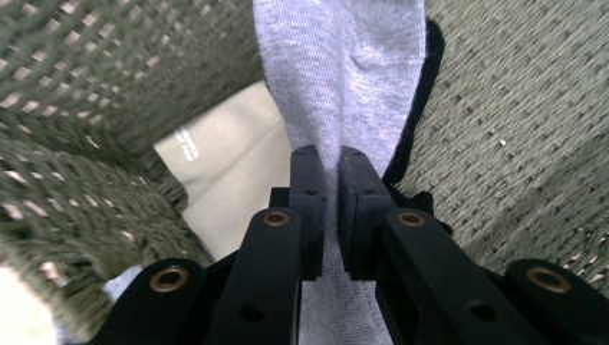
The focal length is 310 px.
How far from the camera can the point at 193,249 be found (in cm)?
17.4

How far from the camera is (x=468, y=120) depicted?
0.196 meters

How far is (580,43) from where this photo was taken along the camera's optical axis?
193 mm

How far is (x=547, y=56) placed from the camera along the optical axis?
193mm

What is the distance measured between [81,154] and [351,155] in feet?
0.443

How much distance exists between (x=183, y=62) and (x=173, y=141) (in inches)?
2.13

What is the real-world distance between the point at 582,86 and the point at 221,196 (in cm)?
22.9

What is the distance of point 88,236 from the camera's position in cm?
11.9

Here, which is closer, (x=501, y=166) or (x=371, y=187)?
(x=371, y=187)

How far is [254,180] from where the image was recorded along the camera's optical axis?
16.6 cm

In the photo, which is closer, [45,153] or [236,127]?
[45,153]

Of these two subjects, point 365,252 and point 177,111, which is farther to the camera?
point 177,111

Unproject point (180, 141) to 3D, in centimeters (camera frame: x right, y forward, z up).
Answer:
(-7.3, 18.2, 1.8)

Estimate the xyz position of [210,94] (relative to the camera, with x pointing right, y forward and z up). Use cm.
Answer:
(-6.1, 20.0, 5.1)

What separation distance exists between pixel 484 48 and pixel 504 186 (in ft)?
0.288

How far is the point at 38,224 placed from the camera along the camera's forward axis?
104 millimetres

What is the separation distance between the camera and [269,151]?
0.165 meters

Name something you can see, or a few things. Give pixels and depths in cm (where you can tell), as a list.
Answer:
- grey sock [345, 79]
- cream cloth [230, 166]: 17.2 cm
- basket weave [517, 108]: 19.5 cm
- black garment [420, 108]
